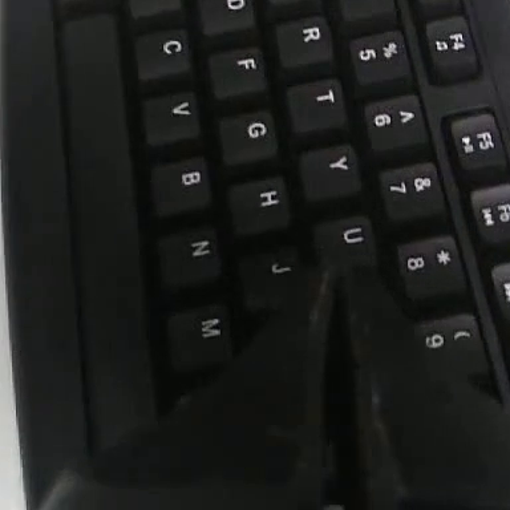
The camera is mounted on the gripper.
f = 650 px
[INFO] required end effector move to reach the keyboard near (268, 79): Left 2 centimetres, up 3 centimetres and forward 7 centimetres
